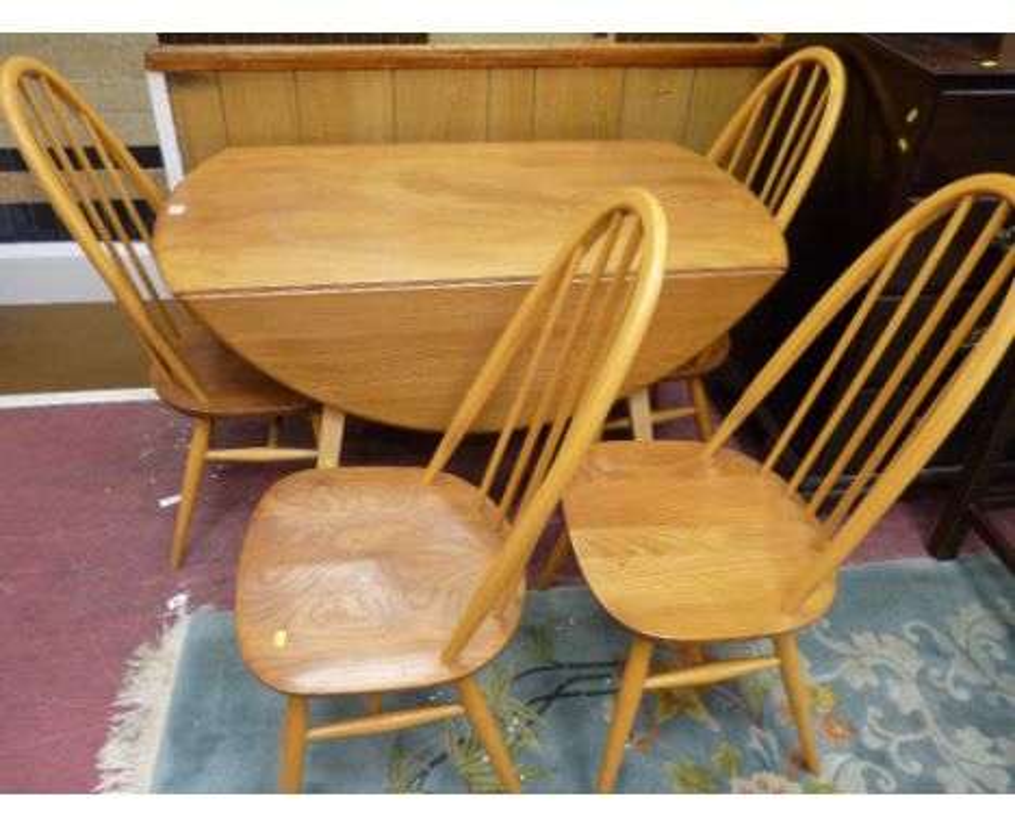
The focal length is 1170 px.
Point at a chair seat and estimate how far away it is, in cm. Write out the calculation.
Position in the image: (365, 582)
Edge pixels: (237, 608), (499, 550)
Apparent span = sqrt((499 - 237)**2 + (608 - 550)**2) = 268 px
True span ~ 35.4 cm
Distance = focal length * true span / apparent span = 1170 * 35.4 / 268 = 154.5 cm
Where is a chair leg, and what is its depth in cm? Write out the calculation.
Position in the image: (625, 712)
Edge pixels: (601, 793), (645, 639)
Apparent span = sqrt((645 - 601)**2 + (793 - 639)**2) = 160 px
True span ~ 21.8 cm
Distance = focal length * true span / apparent span = 1170 * 21.8 / 160 = 159.4 cm
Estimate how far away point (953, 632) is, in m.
2.000
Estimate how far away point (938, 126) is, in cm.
177.6
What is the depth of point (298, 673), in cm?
142.4
